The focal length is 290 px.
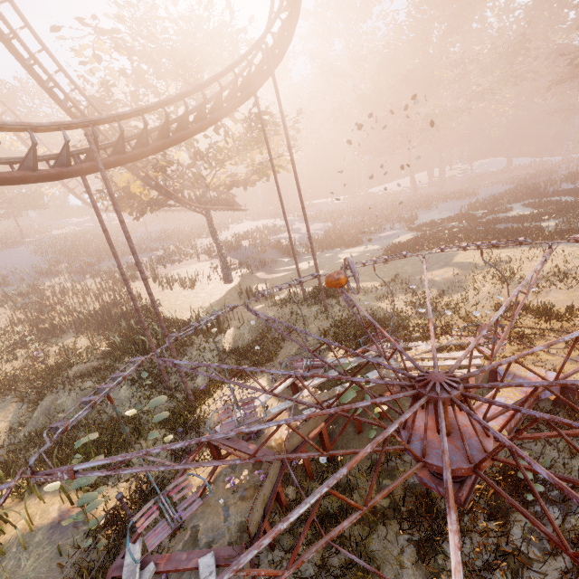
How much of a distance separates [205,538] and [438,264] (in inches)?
700

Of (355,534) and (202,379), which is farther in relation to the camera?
(202,379)

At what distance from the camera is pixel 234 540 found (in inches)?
233

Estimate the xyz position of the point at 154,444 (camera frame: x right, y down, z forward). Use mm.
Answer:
(-4369, 5012, 9352)

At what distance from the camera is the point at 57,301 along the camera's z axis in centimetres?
2495

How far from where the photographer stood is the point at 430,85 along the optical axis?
153 ft

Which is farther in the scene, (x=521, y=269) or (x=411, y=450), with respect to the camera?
(x=521, y=269)

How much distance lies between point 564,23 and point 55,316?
87.7 meters

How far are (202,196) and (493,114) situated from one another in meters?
69.7

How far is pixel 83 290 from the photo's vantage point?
25.8 meters

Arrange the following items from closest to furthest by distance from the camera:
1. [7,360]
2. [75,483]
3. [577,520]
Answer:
[577,520] < [75,483] < [7,360]

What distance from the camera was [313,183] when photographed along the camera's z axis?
6253cm

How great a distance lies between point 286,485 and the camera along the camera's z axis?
22.6 ft

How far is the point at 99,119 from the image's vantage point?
28.1ft

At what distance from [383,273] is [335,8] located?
57832 millimetres

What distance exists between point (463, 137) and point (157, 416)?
8985cm

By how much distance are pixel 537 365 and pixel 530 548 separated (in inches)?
209

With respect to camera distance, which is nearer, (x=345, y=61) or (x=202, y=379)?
(x=202, y=379)

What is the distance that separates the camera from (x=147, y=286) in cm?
965

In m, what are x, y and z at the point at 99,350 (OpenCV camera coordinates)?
(-11.13, 3.57, 16.92)

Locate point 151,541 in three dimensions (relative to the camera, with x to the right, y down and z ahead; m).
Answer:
(-2.30, 4.21, 4.84)

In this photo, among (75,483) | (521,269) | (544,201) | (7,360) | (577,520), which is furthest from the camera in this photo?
(544,201)

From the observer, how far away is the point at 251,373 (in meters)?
12.7
